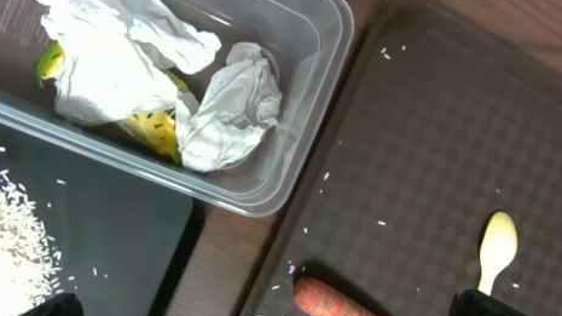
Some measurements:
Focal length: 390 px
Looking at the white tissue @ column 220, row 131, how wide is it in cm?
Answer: around 4.8 centimeters
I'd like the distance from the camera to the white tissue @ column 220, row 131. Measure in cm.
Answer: around 26.0 centimeters
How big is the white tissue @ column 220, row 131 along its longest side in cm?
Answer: around 9.1 centimeters
